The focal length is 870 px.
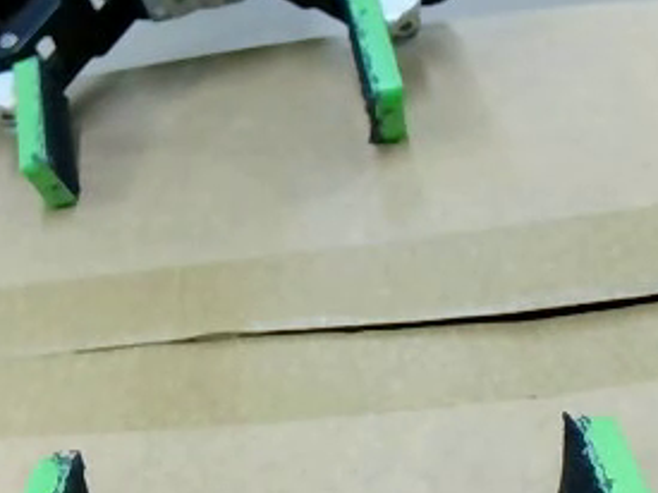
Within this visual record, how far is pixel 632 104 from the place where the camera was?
221 millimetres

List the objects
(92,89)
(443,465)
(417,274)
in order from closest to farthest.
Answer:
(443,465), (417,274), (92,89)

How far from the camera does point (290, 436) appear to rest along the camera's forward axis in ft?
0.525

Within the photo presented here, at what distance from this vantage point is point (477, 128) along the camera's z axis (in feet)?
0.733

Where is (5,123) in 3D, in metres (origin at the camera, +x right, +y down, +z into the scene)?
(-0.100, -0.039, 0.257)

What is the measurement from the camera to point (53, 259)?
0.693 ft

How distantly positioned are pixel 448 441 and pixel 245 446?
0.038 m

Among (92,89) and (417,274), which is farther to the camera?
(92,89)

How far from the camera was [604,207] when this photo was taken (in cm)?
19.7

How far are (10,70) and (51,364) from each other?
3.55 inches

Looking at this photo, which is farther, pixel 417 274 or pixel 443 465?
pixel 417 274

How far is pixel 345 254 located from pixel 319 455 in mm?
57

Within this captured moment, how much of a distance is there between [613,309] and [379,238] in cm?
5.7

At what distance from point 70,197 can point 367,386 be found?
102 mm

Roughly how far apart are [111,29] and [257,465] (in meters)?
0.160

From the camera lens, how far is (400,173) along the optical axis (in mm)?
216

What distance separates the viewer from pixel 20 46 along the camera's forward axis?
0.226 m

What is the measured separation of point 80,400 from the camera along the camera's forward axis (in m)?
0.179

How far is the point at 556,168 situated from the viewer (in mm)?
209

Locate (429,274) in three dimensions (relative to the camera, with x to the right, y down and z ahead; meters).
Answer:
(0.022, 0.006, 0.192)

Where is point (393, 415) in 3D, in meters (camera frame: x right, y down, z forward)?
(0.012, 0.031, 0.160)

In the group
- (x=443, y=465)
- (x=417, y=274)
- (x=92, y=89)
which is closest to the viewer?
(x=443, y=465)
